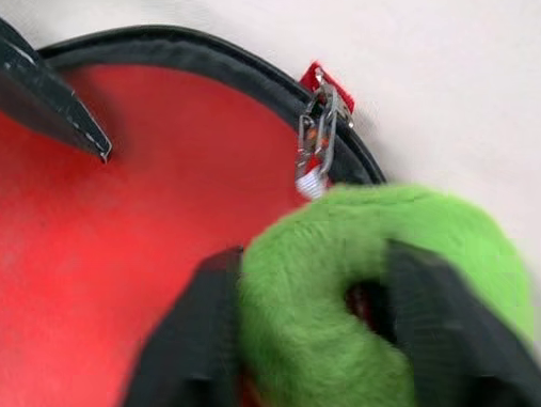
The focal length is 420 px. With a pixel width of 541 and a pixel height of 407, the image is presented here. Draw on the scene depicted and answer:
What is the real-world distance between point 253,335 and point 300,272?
0.02 metres

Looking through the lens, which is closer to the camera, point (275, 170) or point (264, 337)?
point (264, 337)

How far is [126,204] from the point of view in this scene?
0.12m

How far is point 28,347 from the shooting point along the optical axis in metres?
0.10

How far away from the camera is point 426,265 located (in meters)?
0.08

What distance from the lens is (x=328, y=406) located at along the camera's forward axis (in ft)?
0.26

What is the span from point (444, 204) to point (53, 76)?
0.11 metres

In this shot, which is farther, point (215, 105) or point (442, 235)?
point (215, 105)

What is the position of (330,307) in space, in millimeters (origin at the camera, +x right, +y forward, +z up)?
(13, 86, -22)

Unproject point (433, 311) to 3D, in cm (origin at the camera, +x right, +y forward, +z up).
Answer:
(3.0, 7.5, -2.0)

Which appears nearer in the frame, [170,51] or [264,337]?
[264,337]

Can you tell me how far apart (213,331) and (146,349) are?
0.037 ft

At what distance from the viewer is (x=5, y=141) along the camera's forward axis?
0.402ft

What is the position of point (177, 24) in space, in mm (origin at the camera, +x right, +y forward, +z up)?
(-37, 171, 72)

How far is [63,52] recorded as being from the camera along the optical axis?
135 mm

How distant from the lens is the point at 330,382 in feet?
0.26

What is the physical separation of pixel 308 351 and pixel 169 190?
2.50 inches

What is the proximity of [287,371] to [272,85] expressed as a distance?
93 millimetres

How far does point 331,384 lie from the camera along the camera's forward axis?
0.08 meters

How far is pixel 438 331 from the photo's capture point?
2.82 inches

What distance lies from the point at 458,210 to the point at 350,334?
0.142ft
